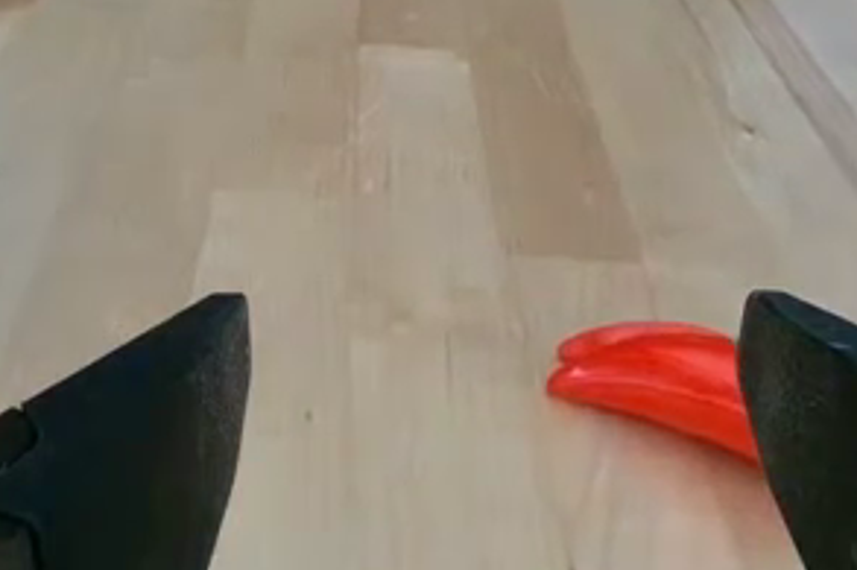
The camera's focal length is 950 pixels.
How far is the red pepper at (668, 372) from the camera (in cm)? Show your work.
Physical size ≈ 2.6 cm
Endpoints: (653, 419), (684, 325)
Size in the image = √((684 − 653)² + (419 − 325)²) = 99 px
Depth = focal length × physical size / size in the image = 950 × 2.6 / 99 = 24.9 cm
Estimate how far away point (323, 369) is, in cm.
25.5
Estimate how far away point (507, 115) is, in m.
0.367
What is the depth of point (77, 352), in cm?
25.0
